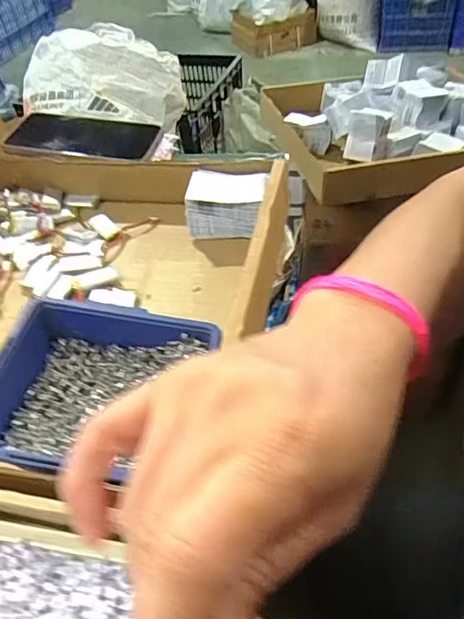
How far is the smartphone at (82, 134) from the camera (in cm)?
56.2
